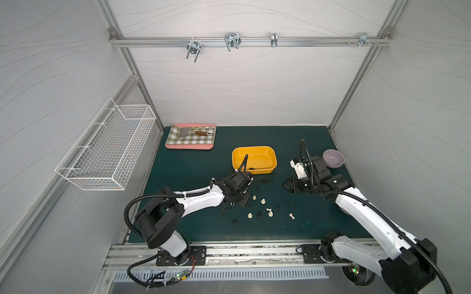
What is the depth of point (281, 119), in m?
1.226
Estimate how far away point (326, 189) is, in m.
0.554
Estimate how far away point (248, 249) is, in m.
0.774
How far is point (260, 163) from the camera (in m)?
1.057
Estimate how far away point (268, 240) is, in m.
0.808
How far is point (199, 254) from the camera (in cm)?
74.4
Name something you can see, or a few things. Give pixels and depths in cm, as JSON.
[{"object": "wooden handled spatula", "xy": [184, 131], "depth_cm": 120.7}, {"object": "pink tray", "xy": [180, 146], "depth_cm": 112.9}, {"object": "purple bowl", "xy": [332, 158], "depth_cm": 104.9}, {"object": "green checkered cloth", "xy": [190, 137], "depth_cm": 117.3}]
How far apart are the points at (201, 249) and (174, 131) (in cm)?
73.3
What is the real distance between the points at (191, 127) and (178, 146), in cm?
17.3
